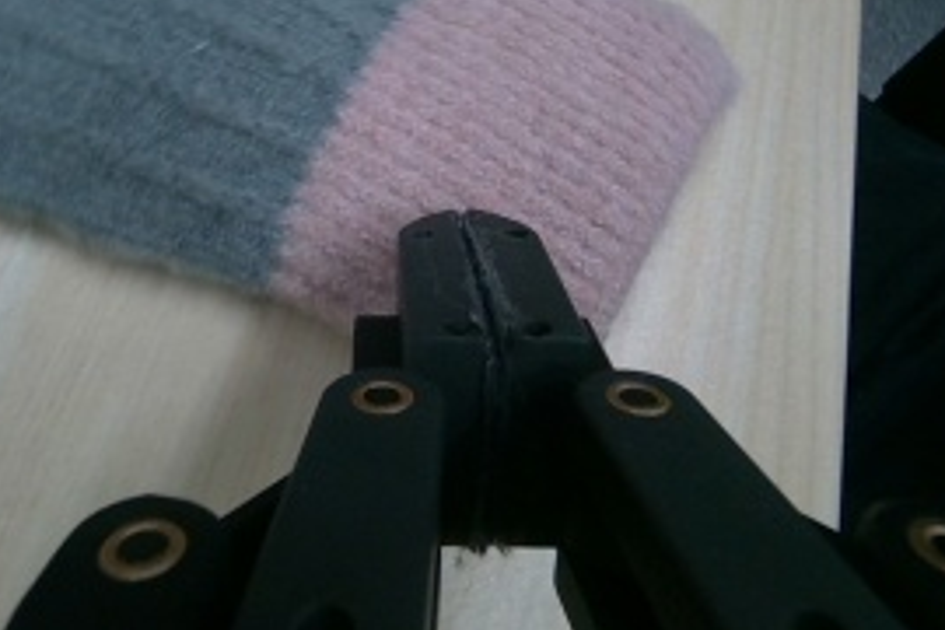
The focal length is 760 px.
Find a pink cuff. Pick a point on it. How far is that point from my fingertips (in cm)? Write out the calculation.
Where the fingertips would meet: pixel (460, 278), depth ~ 11.4 cm
Pink cuff: pixel (505, 131), depth ~ 13.9 cm
Forward = object depth - fingertip depth = 13.9 - 11.4 = 2.5 cm
Right of the fingertips ~ 1.0 cm
Down from the fingertips ~ -2.5 cm
Straight-line distance = sqrt(forward**2 + right**2 + down**2) = sqrt(2.5**2 + 1.0**2 + (-2.5)**2) = 3.7 cm
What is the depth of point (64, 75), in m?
0.123
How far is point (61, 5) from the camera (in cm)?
12.7
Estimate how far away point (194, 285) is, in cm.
11.7
